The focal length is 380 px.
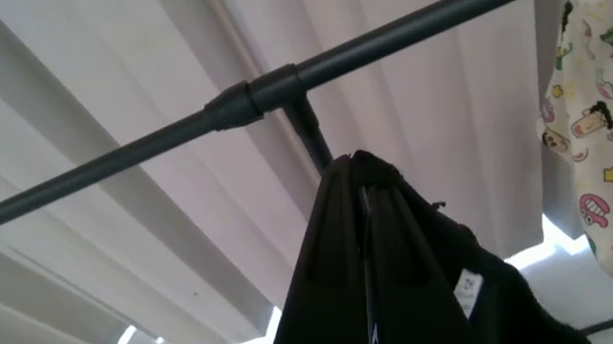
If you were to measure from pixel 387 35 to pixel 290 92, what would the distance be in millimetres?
91

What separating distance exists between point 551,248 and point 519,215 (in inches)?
5.78

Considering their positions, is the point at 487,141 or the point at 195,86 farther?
the point at 487,141

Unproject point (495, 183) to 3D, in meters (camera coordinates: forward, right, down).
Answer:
(1.219, 0.619, 0.038)

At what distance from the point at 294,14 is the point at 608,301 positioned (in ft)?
3.923

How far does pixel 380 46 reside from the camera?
309 mm

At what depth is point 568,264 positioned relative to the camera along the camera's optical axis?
1.179 metres

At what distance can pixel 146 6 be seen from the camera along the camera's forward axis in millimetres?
686

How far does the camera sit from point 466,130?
3.399ft

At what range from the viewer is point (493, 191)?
1225 millimetres

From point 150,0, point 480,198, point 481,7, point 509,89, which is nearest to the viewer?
point 481,7

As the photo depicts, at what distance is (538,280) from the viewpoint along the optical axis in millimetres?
1180

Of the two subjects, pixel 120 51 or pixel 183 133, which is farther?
pixel 120 51

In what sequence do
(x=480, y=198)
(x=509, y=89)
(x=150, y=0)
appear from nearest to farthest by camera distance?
1. (x=150, y=0)
2. (x=509, y=89)
3. (x=480, y=198)

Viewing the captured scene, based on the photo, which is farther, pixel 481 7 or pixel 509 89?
pixel 509 89

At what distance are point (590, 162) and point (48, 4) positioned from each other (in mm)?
899

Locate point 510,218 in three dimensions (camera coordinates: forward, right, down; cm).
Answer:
(130.2, 71.8, 16.4)

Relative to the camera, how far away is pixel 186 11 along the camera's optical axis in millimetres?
701

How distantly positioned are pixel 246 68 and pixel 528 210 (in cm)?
107.4

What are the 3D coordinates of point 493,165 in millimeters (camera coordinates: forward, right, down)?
(1163, 583, -22)

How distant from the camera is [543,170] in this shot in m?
1.153

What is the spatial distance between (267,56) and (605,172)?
0.623m

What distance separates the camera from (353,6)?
742 millimetres
